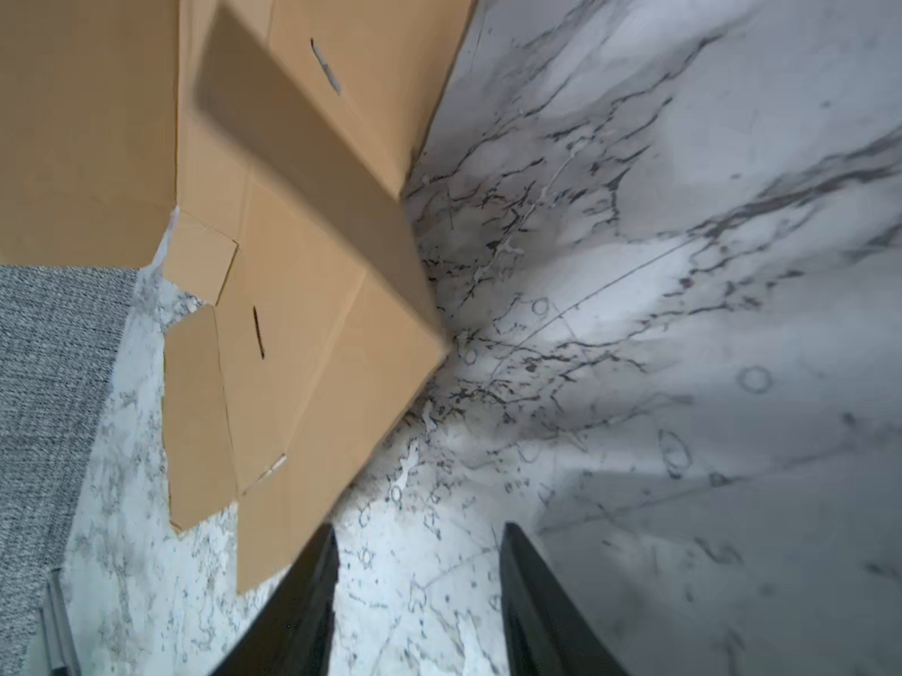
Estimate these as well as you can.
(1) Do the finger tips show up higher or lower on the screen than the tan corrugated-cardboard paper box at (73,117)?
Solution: Lower.
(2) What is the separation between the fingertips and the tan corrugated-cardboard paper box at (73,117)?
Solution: 26 centimeters.
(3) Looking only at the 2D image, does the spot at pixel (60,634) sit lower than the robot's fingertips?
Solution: Yes.
